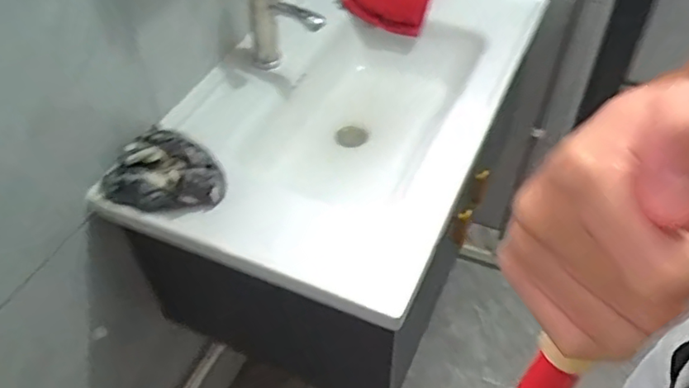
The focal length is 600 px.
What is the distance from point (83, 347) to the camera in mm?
1019

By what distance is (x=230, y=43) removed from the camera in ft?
3.480

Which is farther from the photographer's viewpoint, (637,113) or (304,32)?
(304,32)

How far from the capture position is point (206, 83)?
3.213 feet

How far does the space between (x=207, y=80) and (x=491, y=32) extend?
0.584m

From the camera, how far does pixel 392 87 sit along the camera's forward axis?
3.737ft

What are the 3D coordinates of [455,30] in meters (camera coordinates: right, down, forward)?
(0.222, -0.326, 1.191)

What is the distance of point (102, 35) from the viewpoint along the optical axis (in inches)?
34.19

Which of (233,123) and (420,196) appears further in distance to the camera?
(420,196)

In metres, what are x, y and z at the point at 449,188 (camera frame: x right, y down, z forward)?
(0.197, -0.010, 1.115)

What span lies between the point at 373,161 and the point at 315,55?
0.219 meters

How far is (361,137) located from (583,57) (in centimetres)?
56.2

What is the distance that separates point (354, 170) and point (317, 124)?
0.359 feet

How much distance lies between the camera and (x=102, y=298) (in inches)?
39.25

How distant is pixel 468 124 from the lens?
1.108 meters

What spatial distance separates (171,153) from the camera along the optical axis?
81.9cm

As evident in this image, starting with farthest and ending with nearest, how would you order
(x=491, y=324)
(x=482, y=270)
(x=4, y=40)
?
1. (x=482, y=270)
2. (x=491, y=324)
3. (x=4, y=40)

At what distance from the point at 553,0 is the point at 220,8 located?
2.218 ft

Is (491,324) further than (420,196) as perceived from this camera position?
Yes

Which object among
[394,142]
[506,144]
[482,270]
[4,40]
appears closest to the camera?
[4,40]

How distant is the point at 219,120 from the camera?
0.972 m

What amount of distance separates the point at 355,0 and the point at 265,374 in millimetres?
903

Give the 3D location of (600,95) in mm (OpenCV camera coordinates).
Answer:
(613, -237, 1430)
